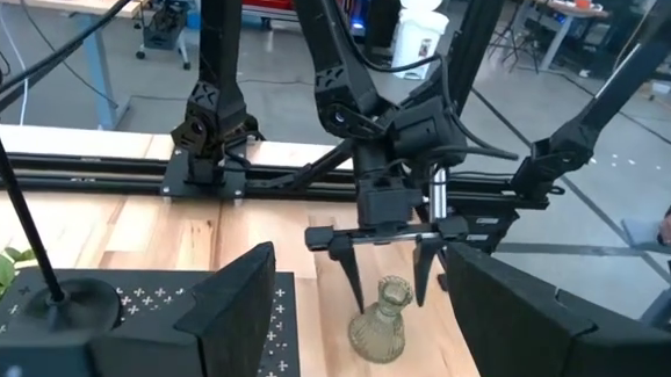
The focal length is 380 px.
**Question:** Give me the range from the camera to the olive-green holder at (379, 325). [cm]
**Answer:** 42.4 cm

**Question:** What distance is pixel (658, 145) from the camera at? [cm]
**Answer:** 359.1 cm

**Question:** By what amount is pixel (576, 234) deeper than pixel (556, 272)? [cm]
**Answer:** 28.5 cm

